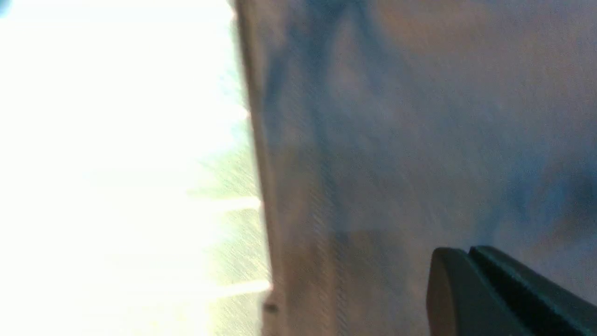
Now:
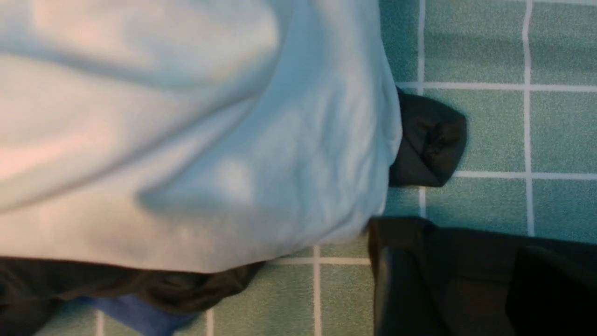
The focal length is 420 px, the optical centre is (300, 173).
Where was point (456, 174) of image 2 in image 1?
out of view
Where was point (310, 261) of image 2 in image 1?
out of view
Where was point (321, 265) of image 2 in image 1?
out of view
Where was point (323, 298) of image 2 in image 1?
out of view
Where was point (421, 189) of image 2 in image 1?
out of view
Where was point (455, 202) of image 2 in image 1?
out of view
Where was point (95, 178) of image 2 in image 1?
out of view
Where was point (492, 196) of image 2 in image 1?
out of view
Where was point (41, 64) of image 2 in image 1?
out of view
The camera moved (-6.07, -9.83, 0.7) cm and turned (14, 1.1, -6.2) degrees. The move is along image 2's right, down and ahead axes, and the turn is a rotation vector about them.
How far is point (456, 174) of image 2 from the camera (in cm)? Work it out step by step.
Same point in image 1: out of view, so can't triangulate
Depth ≈ 18.4 cm
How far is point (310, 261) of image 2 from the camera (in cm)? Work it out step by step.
Same point in image 1: out of view, so can't triangulate
Depth ≈ 18.2 cm
